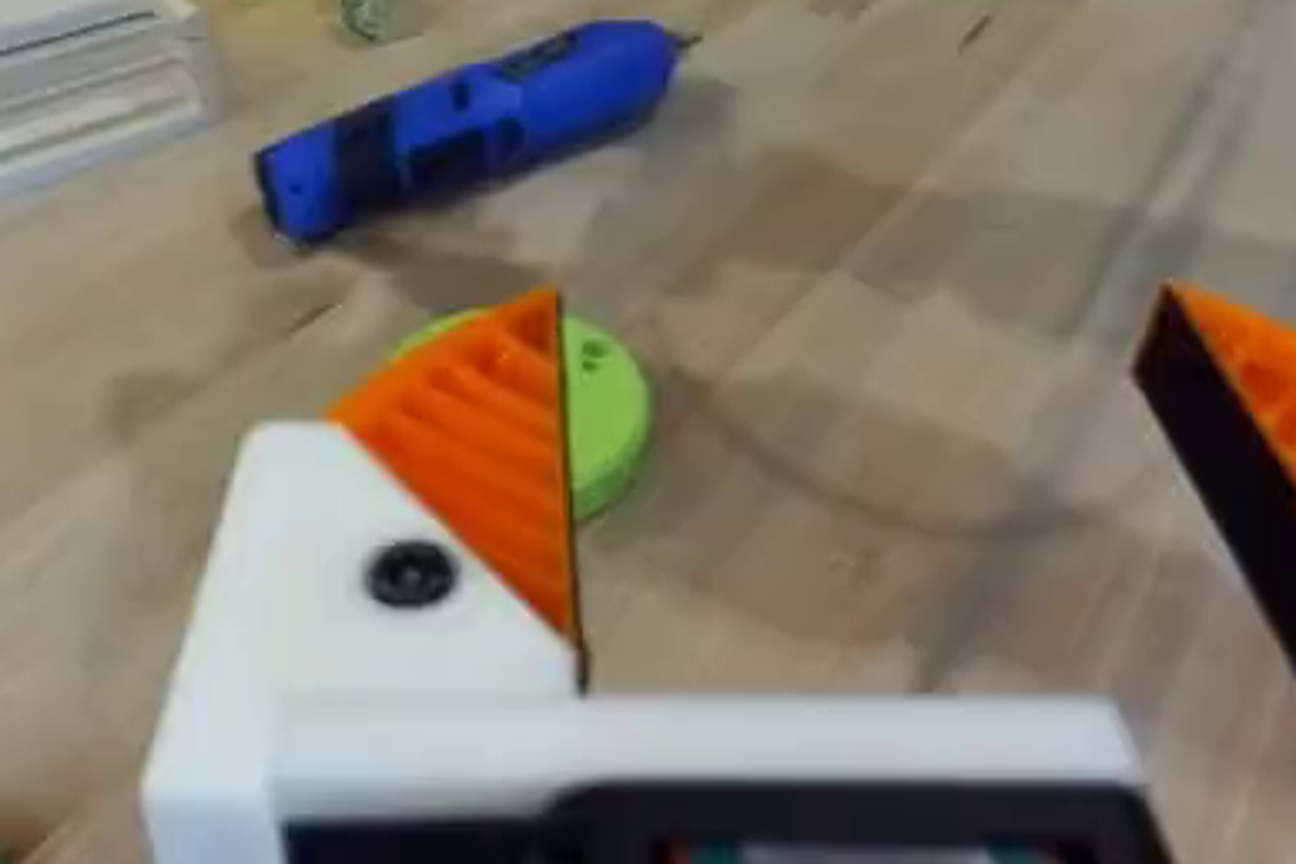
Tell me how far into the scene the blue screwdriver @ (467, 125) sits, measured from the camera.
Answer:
Approximately 19.6 inches.
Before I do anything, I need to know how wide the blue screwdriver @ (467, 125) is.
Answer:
It's about 1.8 inches across.
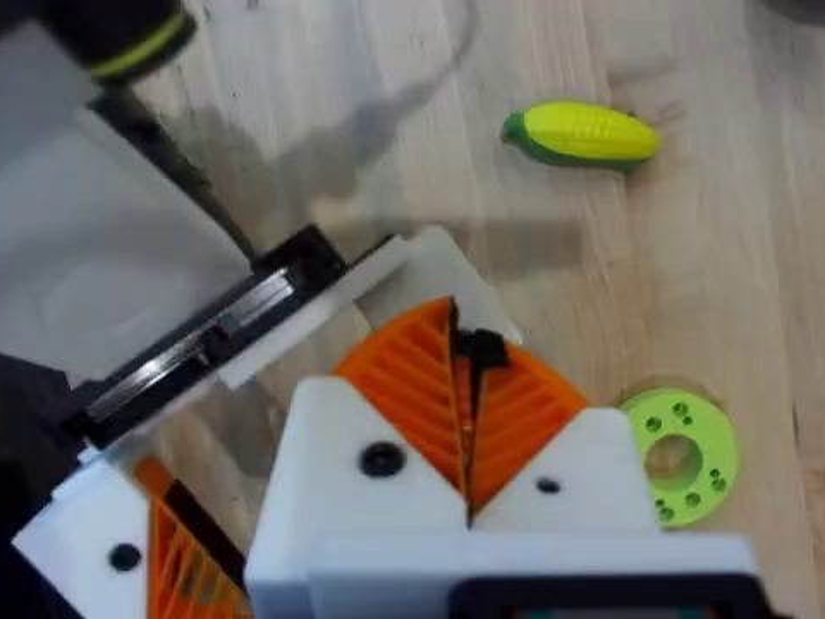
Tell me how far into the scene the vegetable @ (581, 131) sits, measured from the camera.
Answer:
Approximately 14.1 inches.
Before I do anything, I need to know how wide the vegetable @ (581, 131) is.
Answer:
It's about 1.4 inches across.
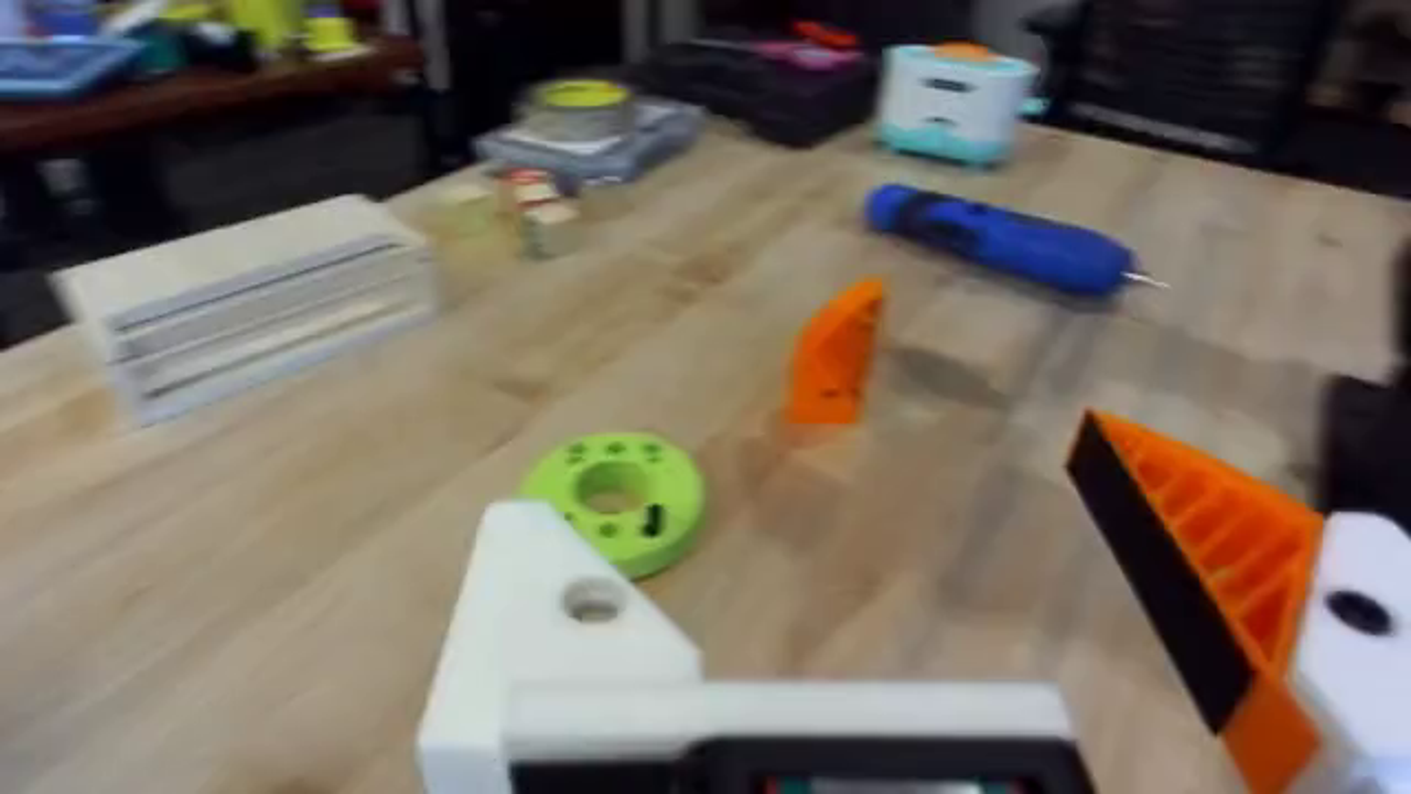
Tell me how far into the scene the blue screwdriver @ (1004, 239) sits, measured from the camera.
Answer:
Approximately 23.2 inches.
